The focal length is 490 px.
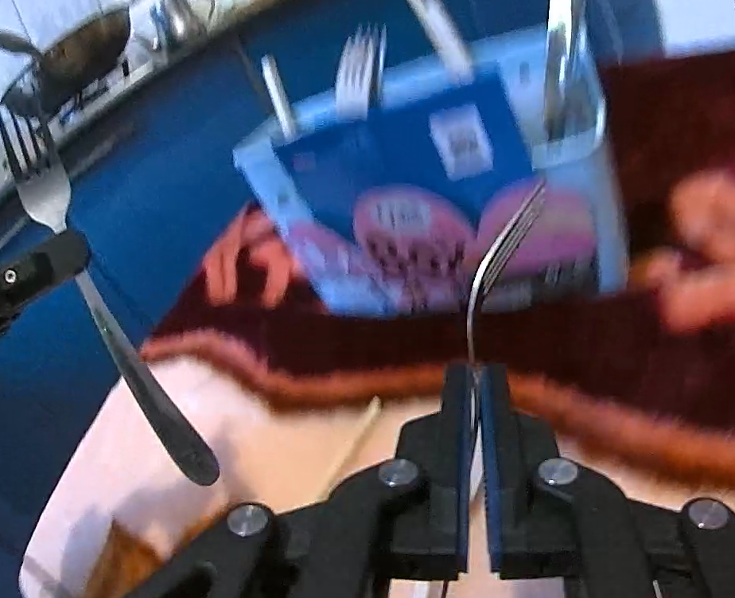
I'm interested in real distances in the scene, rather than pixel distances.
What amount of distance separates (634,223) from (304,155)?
188 millimetres

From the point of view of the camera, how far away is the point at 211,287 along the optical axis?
447mm

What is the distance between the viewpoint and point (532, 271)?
22.2cm

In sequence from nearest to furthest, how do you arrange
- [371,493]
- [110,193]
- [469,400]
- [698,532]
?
[698,532]
[371,493]
[469,400]
[110,193]

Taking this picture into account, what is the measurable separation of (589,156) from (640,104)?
209 millimetres

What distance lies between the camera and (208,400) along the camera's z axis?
1.010 feet

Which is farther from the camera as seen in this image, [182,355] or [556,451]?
[182,355]

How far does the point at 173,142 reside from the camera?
2.349 feet

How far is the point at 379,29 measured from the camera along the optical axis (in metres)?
0.805

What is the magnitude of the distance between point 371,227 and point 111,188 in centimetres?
63.4

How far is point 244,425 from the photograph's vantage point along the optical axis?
272 millimetres

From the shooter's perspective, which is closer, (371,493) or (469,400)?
(371,493)

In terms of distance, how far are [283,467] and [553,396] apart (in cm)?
13.6

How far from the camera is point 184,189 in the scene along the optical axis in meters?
0.754

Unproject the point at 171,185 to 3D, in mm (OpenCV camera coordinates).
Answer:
(-328, -175, 740)

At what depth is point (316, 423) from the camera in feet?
0.811

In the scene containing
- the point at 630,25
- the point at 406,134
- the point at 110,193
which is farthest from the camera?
the point at 630,25

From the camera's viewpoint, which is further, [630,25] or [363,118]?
[630,25]

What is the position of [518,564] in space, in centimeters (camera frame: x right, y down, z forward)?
(2.1, 4.3, 6.7)

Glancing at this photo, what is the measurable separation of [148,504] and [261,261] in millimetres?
228

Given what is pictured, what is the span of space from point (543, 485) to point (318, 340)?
9.13 inches

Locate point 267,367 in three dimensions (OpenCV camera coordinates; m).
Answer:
(-0.064, 0.043, 0.302)

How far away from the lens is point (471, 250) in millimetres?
220
